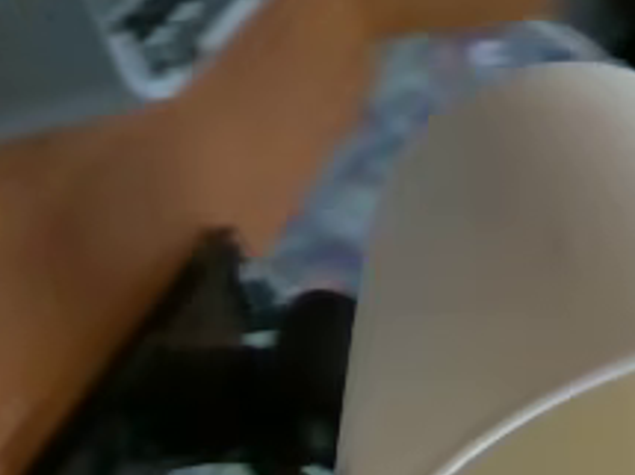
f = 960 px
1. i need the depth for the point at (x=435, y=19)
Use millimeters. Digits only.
959
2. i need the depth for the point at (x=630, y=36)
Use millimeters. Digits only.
240
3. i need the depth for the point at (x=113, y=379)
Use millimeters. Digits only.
553
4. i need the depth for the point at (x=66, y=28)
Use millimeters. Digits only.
427
